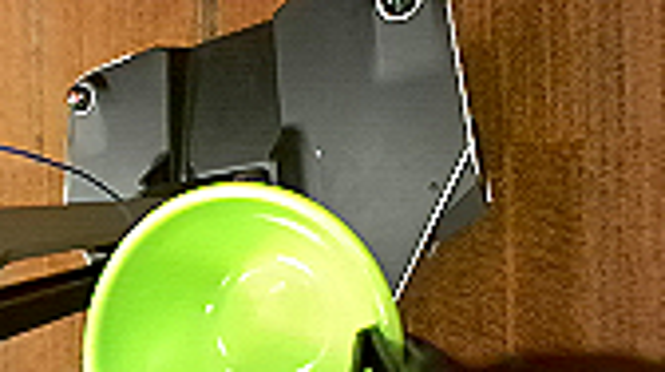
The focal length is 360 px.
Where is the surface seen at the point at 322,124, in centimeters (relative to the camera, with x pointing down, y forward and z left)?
(-7.8, 45.7, 1.1)

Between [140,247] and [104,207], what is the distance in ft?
0.715

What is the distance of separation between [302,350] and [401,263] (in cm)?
25.9

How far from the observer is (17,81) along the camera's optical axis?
3.579 feet

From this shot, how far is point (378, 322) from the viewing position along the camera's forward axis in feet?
0.450

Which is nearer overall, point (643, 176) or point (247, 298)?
point (247, 298)

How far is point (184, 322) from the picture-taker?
0.515ft

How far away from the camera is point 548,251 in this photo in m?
0.632

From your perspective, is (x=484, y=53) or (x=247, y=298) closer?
(x=247, y=298)

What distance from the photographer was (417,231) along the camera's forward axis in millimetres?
396

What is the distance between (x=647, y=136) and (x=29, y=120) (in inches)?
59.64

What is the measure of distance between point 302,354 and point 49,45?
129.5cm

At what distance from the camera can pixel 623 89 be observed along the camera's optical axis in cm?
59.3

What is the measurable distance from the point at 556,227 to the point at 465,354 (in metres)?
0.289

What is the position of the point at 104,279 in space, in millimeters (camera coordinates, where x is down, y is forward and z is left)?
(37, 140, 89)

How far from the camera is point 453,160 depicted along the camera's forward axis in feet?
1.291

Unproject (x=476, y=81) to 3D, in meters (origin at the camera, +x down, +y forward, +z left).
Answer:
(-0.194, 0.659, -0.268)

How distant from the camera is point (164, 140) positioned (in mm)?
548

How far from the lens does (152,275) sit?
0.150 metres

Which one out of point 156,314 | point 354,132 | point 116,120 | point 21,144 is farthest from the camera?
point 21,144

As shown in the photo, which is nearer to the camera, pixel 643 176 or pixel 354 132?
pixel 354 132

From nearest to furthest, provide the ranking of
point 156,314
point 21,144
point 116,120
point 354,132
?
point 156,314
point 354,132
point 116,120
point 21,144

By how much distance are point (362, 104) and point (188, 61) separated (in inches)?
12.94
